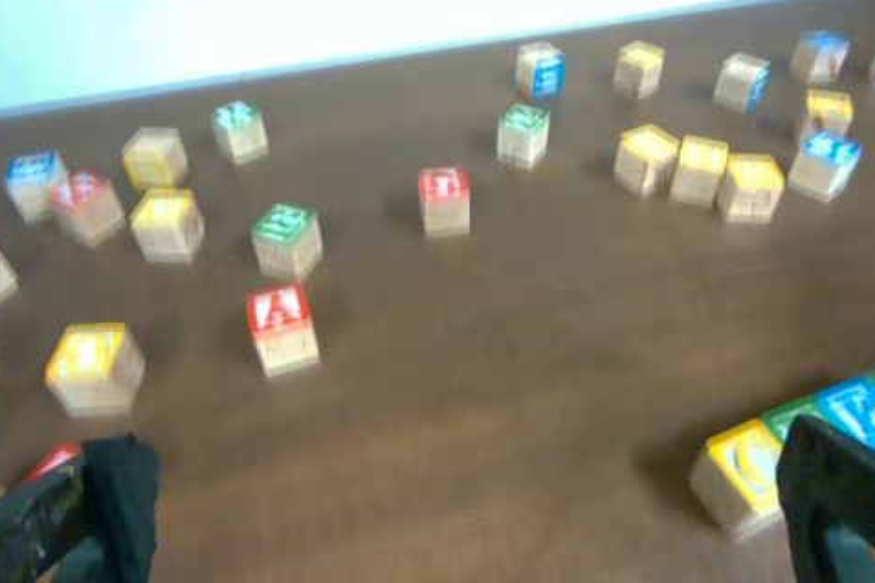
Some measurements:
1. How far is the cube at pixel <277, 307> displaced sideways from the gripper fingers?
3.5 inches left.
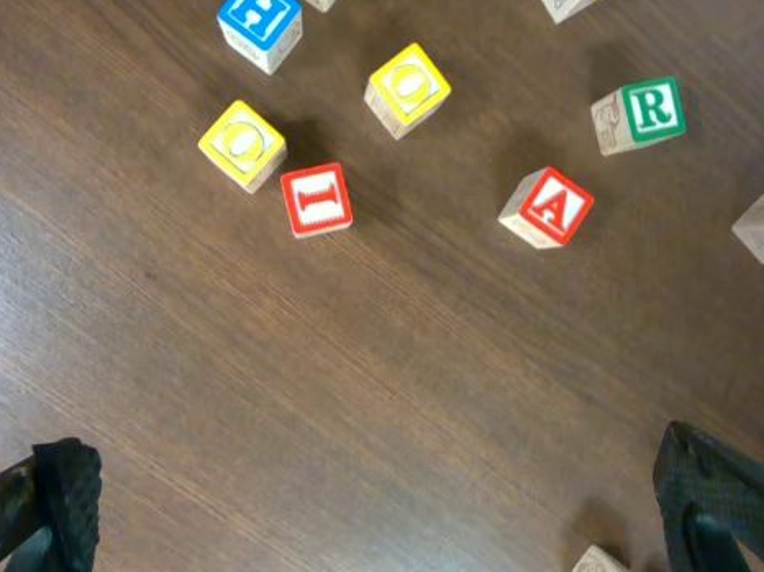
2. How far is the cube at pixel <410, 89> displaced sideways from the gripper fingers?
1.0 inches right.
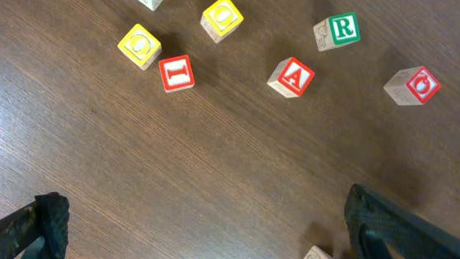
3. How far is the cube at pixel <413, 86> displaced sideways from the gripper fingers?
9.0 inches right.
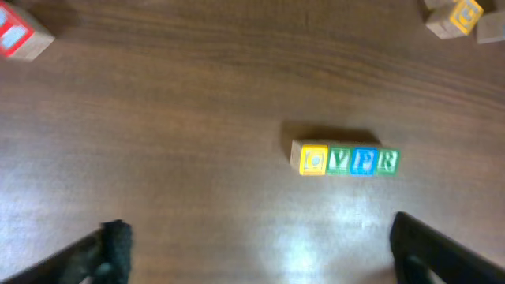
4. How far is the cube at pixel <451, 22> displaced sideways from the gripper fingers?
8.3 inches right.
